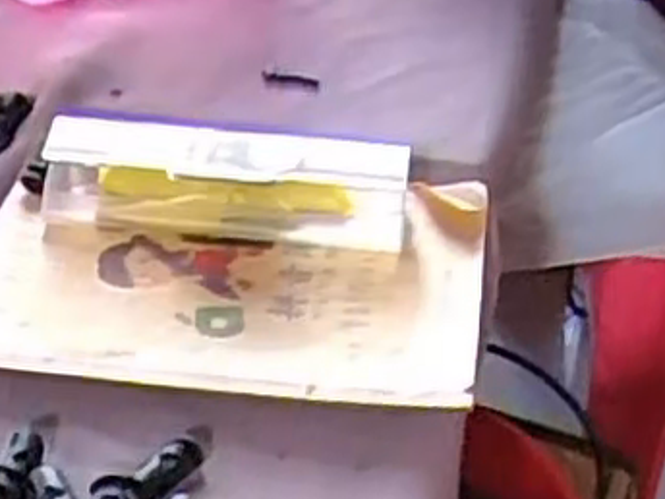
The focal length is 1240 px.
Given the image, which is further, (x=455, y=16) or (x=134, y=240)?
(x=455, y=16)

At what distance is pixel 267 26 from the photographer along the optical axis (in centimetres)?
68.6

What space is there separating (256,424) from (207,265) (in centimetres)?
9.0

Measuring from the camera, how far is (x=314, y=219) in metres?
0.54

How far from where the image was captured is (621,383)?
3.093 ft

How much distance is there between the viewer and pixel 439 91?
0.64m

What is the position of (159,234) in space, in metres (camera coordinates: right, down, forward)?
(-0.073, -0.006, 0.536)

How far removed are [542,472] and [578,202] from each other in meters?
0.20

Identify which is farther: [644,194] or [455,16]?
[644,194]

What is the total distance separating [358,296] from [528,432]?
10.13 inches

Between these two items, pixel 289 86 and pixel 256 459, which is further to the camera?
pixel 289 86

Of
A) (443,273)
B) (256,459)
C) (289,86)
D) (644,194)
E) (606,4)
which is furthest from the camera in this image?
(606,4)

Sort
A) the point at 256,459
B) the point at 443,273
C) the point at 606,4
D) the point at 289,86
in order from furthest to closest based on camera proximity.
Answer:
the point at 606,4 → the point at 289,86 → the point at 443,273 → the point at 256,459

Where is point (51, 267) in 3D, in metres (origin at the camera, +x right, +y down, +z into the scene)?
(-0.115, 0.008, 0.520)

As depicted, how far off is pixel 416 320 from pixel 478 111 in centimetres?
16.3

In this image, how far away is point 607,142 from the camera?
81.6 centimetres

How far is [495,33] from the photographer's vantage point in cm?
71.3

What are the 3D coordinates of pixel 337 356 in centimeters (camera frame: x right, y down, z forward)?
(0.2, 4.2, 48.2)

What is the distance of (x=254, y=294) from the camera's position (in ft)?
1.69

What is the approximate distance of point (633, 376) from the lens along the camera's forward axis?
94.0cm

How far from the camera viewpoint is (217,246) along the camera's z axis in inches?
21.12

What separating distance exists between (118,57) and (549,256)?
0.37 metres

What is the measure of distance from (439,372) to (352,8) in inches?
12.01
